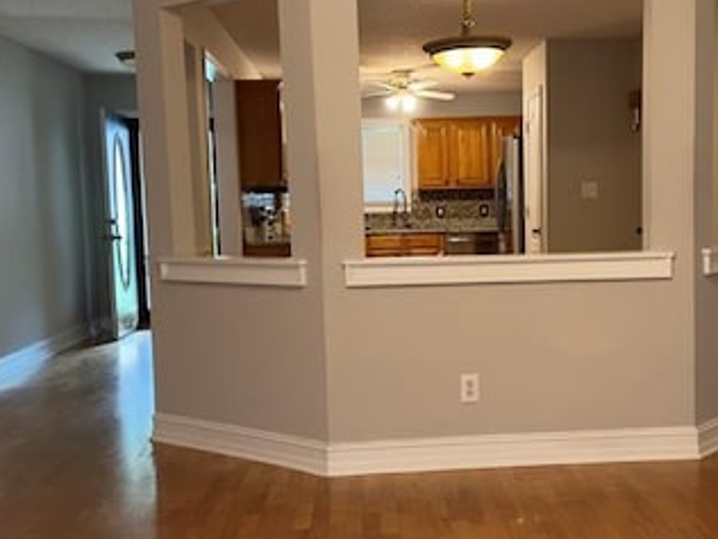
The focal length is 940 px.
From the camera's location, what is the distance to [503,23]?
6170mm

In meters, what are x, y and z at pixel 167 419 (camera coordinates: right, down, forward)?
(-0.89, 0.71, 4.54)

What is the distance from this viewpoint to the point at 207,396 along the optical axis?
435cm

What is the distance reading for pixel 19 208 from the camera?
7151 millimetres

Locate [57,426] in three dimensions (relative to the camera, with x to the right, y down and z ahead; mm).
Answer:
(-1545, 814, 5063)

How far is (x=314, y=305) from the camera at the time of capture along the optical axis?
384 cm

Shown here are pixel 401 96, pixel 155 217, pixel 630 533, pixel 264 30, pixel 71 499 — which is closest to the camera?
pixel 630 533

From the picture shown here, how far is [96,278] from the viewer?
8.86m

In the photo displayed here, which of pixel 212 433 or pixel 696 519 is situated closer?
pixel 696 519

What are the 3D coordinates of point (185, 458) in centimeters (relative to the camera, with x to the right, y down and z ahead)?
(-75, 83, 423)

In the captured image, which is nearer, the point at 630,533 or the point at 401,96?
the point at 630,533

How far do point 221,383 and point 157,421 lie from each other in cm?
52

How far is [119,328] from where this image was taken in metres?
8.69

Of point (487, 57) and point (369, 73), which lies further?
point (369, 73)

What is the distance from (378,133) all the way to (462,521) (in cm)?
675

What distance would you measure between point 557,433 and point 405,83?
426 centimetres

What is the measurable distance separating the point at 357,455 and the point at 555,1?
9.80 feet

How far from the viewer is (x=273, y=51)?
6.84 meters

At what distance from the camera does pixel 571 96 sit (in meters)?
6.86

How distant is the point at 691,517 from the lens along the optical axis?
314cm

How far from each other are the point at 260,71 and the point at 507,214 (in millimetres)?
2678

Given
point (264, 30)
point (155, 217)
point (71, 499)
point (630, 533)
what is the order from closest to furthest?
point (630, 533), point (71, 499), point (155, 217), point (264, 30)

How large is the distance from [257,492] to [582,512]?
125cm
